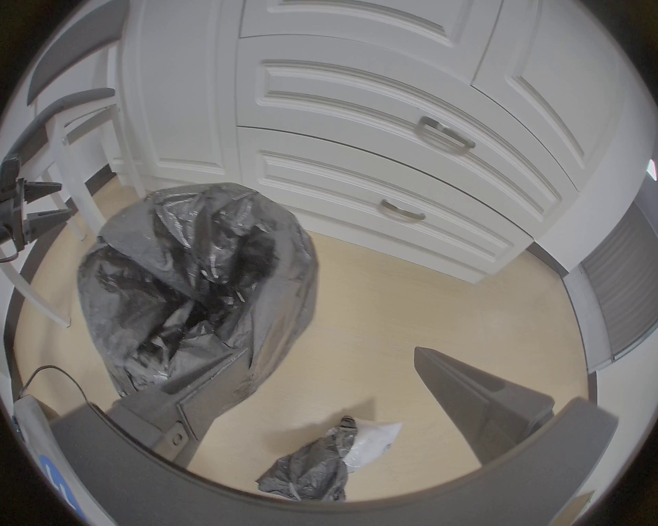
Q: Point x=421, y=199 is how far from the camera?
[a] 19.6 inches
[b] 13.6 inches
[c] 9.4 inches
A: b
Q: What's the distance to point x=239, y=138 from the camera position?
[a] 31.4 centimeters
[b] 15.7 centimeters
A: a
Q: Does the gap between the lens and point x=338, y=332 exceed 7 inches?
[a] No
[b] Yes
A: b
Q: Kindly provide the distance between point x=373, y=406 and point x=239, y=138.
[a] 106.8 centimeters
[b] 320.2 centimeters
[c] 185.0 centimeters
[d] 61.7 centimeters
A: d
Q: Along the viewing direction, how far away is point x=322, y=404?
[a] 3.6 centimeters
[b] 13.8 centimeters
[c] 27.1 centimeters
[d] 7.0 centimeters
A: c
